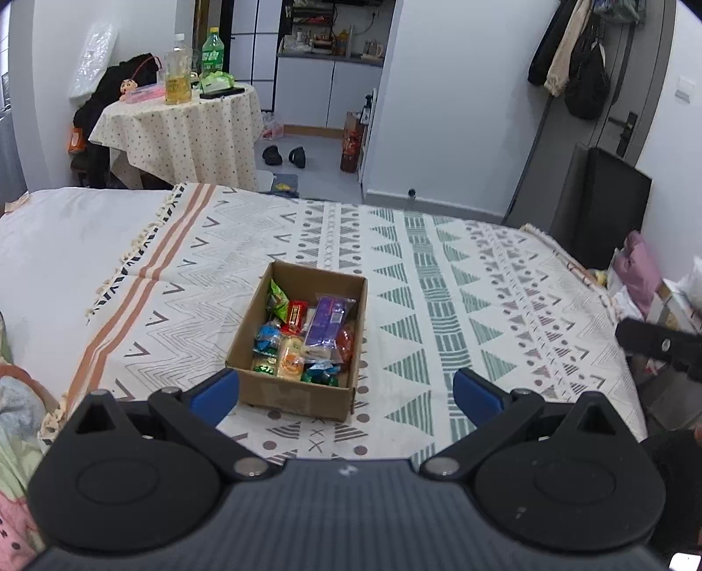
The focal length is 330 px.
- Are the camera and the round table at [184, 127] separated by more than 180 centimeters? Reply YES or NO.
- NO.
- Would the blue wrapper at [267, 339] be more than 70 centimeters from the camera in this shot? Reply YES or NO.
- NO.
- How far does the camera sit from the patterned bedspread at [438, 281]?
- 69.2 centimeters.
